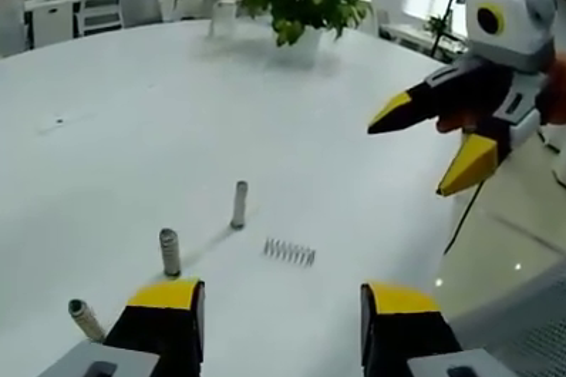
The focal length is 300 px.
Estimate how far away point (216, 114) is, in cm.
51.8
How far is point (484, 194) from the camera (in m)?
1.962
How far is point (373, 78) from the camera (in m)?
0.915
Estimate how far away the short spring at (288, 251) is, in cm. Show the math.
True size ≈ 5.3 cm
Endpoints: (264, 245), (313, 259)
Size in the image = √((313 - 264)² + (259 - 245)²) = 51 px
Distance from the camera = focal length × true size / size in the image = 300 × 5.3 / 51 = 31.2 cm
